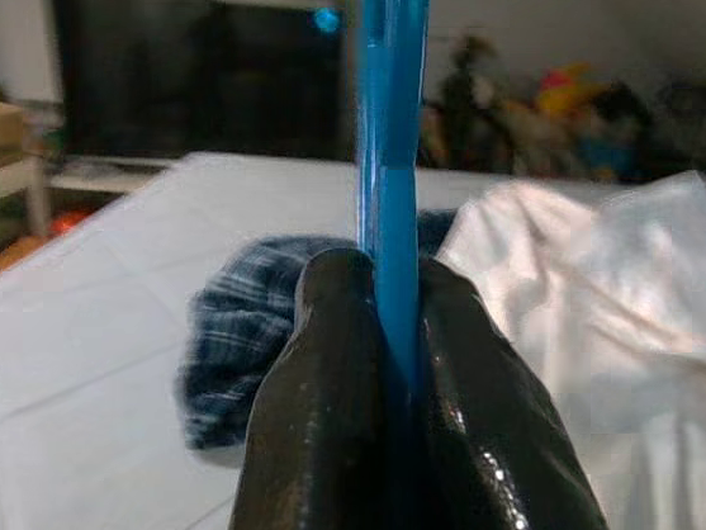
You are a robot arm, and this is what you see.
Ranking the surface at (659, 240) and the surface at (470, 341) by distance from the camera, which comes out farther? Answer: surface at (659, 240)
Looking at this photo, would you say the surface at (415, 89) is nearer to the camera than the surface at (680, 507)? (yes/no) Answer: Yes
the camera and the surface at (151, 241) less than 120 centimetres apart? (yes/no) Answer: Yes
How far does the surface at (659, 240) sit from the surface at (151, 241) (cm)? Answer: 41.5
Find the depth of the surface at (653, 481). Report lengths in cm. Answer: 21.8
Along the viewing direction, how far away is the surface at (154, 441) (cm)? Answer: 24.9
